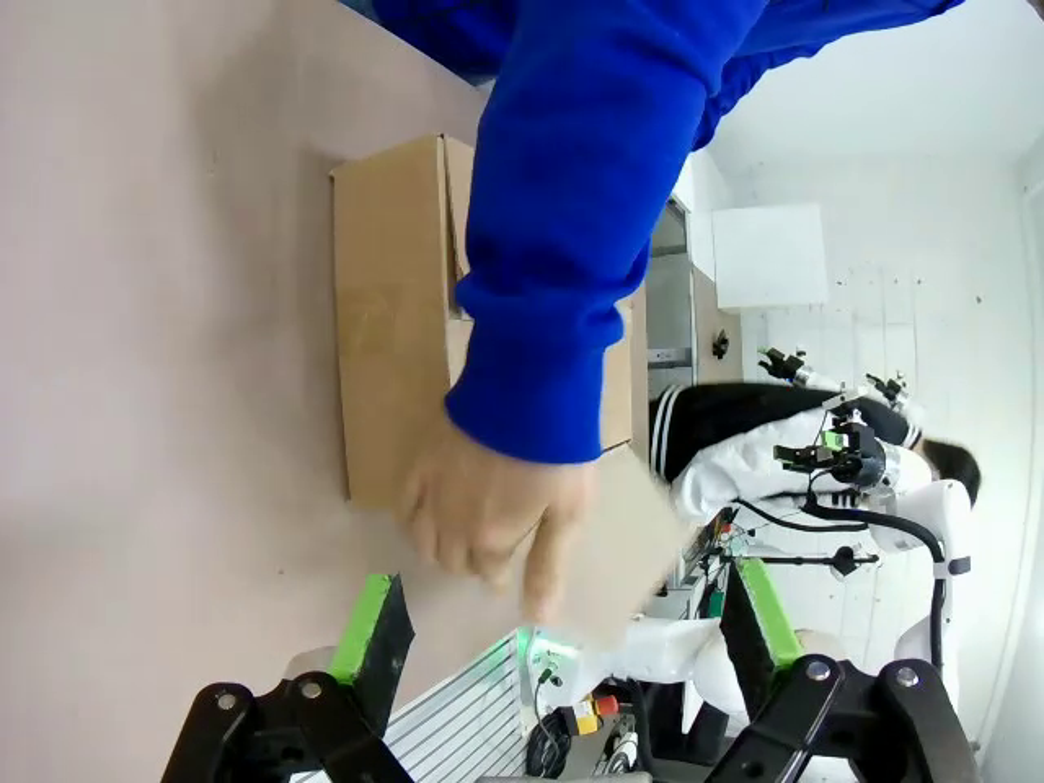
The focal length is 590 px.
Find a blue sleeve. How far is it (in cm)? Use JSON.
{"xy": [604, 88], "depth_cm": 24.9}
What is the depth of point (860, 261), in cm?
252.7
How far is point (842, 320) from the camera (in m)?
2.601
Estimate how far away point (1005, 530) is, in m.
2.250
